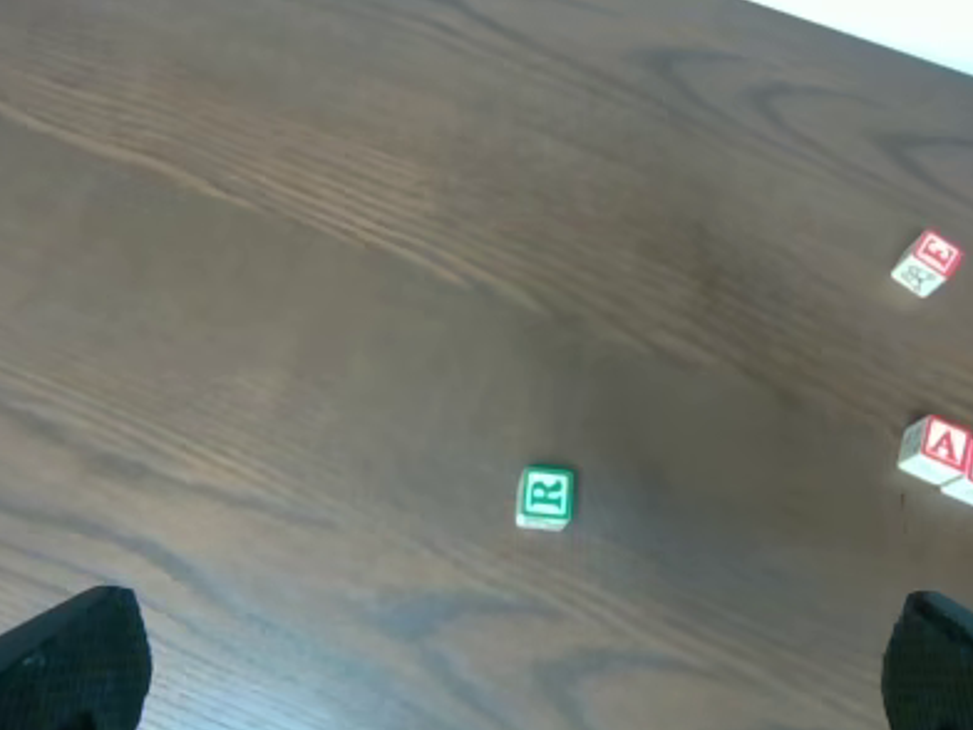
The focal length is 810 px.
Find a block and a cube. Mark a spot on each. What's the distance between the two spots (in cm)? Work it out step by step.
Block: pixel (937, 443), depth: about 50.5 cm
Cube: pixel (544, 495), depth: about 47.3 cm
Offset across the image: about 25.0 cm
Depth offset = 50.5 - 47.3 = 3.2 cm
Total distance = sqrt(offset across the image^2 + depth offset^2) = sqrt(25.0^2 + 3.2^2) = 25.2 cm
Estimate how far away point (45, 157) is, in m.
0.574
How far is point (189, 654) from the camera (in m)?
0.453
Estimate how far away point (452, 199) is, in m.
0.585
